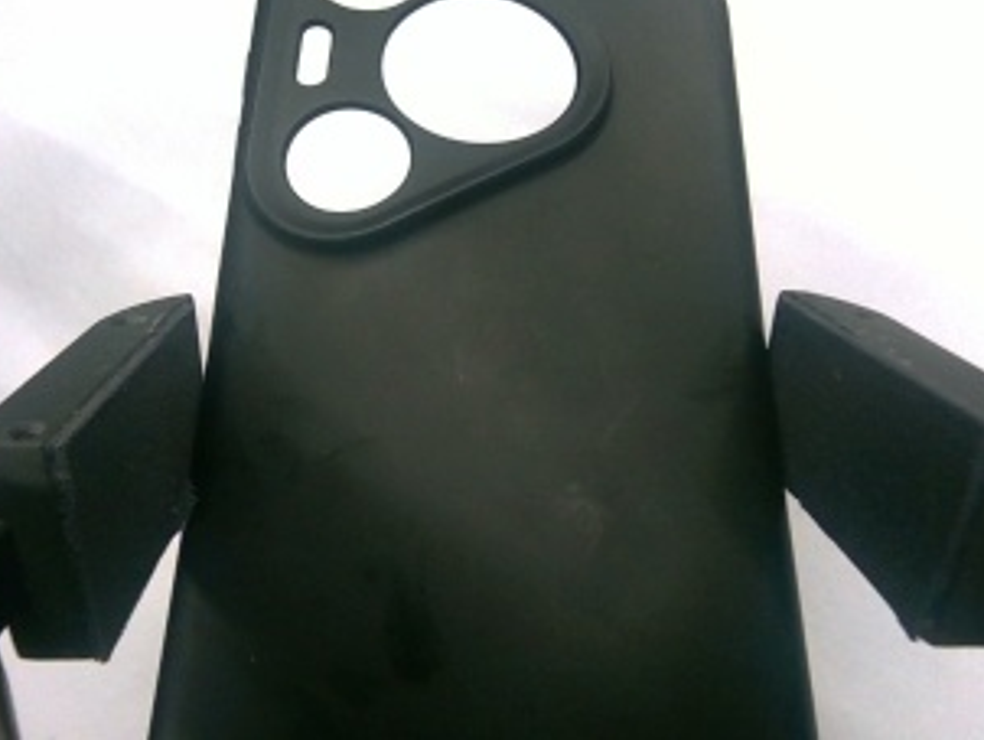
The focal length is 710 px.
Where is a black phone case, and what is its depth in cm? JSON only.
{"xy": [487, 555], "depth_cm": 8.7}
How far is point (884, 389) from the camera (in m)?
0.077
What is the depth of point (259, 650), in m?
0.085
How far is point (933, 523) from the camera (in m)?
0.071
